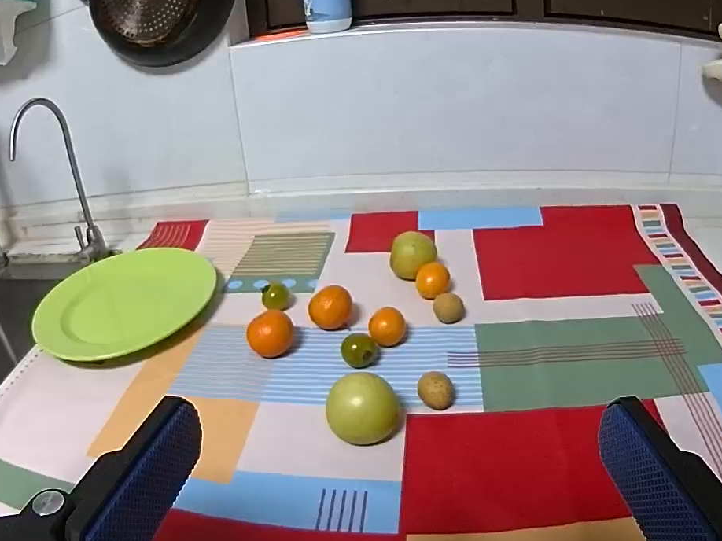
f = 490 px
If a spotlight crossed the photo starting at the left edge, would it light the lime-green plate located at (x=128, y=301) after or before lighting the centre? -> Before
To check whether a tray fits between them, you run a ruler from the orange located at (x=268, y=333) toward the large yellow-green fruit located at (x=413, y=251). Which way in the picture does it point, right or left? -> Right
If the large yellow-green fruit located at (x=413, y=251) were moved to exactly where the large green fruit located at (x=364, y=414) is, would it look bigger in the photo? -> Yes
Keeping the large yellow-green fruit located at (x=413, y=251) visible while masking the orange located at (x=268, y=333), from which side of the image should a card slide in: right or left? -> Left
